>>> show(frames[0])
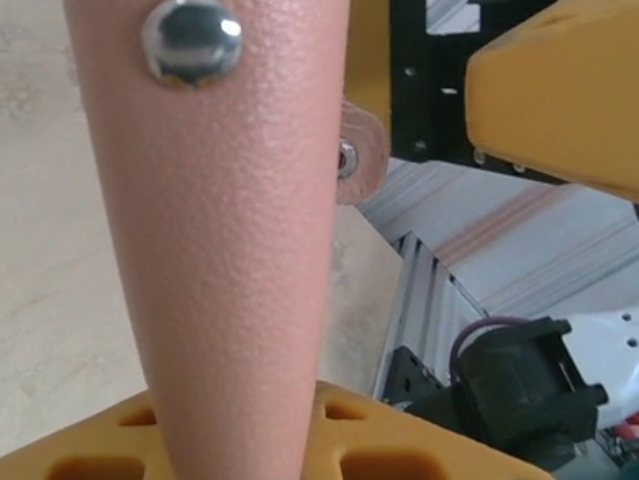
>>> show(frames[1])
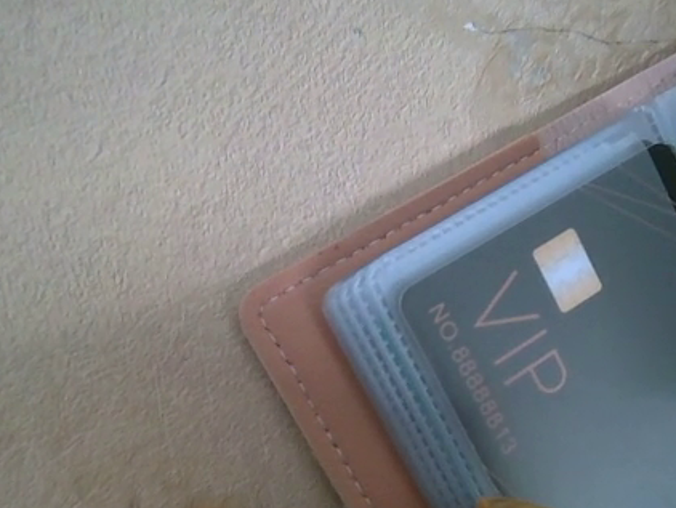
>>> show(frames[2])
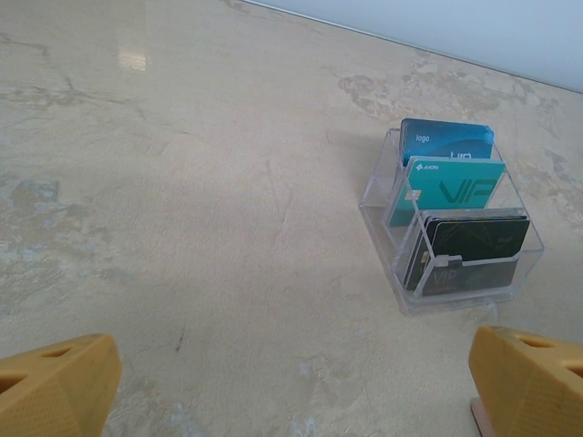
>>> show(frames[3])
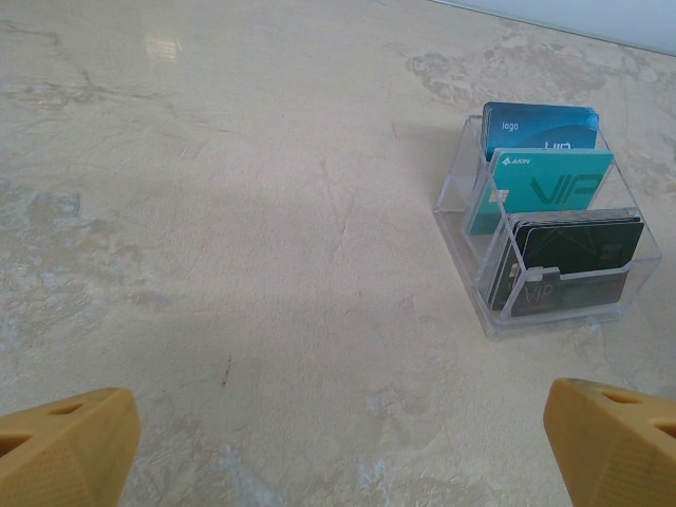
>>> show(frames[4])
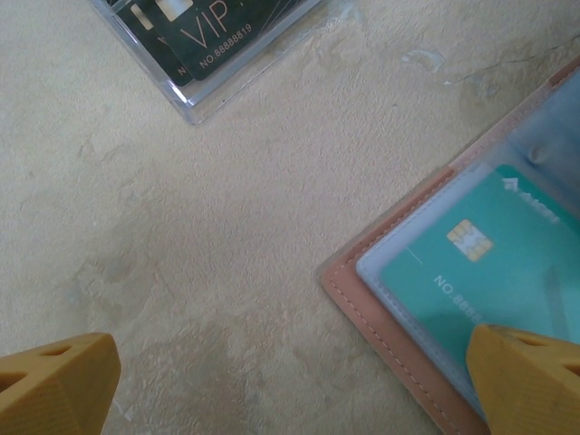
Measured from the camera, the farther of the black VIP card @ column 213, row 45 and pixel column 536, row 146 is the black VIP card @ column 213, row 45.
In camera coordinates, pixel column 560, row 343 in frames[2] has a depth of 0.079 m.
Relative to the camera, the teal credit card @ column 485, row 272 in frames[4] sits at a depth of 0.100 m.
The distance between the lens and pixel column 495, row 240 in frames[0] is 0.775 m.
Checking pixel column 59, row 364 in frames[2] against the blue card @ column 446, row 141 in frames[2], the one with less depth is pixel column 59, row 364 in frames[2].
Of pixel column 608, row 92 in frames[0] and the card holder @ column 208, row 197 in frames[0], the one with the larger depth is pixel column 608, row 92 in frames[0].
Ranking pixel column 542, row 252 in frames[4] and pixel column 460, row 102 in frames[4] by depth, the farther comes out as pixel column 460, row 102 in frames[4].
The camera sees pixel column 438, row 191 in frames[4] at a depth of 0.118 m.
